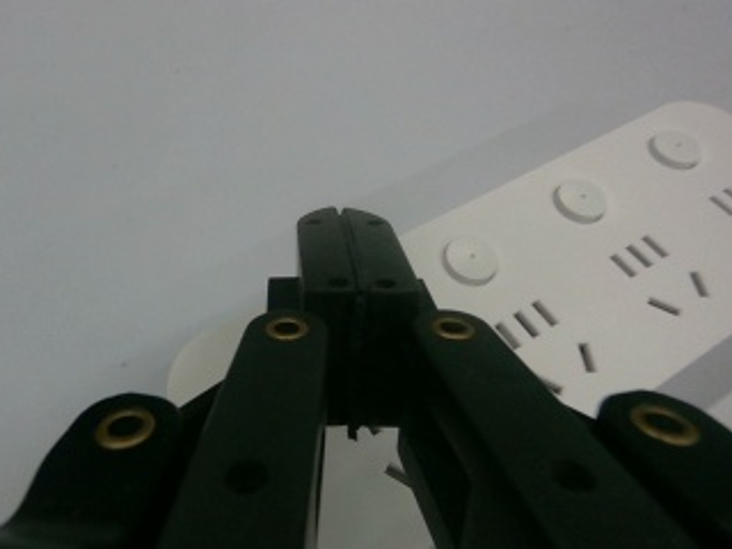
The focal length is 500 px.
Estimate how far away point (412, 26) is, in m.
0.249
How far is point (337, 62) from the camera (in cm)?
23.3
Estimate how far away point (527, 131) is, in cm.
21.0
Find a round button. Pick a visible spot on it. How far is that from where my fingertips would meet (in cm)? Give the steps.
Where the fingertips would meet: at (348, 283), depth ≈ 11.2 cm
Round button: at (577, 200), depth ≈ 14.7 cm
Ahead = object depth - fingertip depth = 14.7 - 11.2 = 3.5 cm
Right of the fingertips ≈ 7.1 cm
Down from the fingertips ≈ -2.4 cm
Total distance = sqrt(ahead^2 + right^2 + down^2) = sqrt(3.5^2 + 7.1^2 + (-2.4)^2) = 8.3 cm
